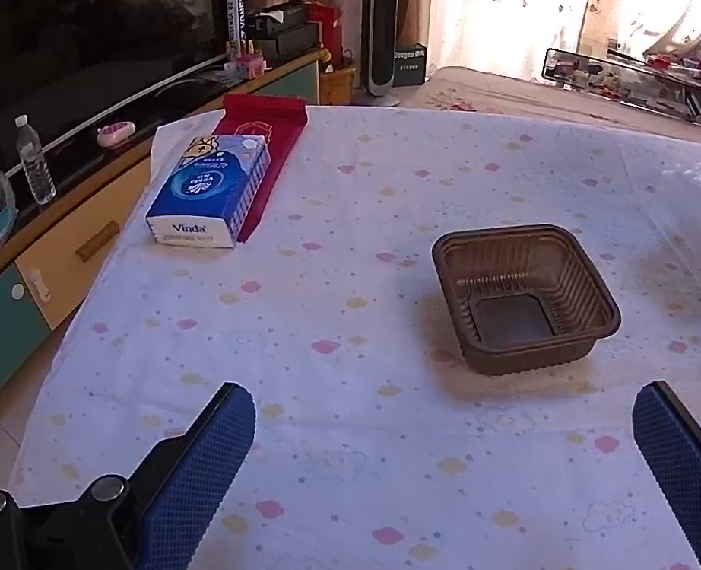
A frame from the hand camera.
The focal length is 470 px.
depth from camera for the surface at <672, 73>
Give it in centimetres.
Roughly 180.4 centimetres
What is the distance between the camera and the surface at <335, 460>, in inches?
Roughly 6.4 inches
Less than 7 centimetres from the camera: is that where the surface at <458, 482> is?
No
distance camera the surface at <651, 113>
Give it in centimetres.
Roughly 182.5 centimetres
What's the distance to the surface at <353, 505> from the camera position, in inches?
Roughly 5.8 inches
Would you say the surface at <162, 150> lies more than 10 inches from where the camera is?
Yes
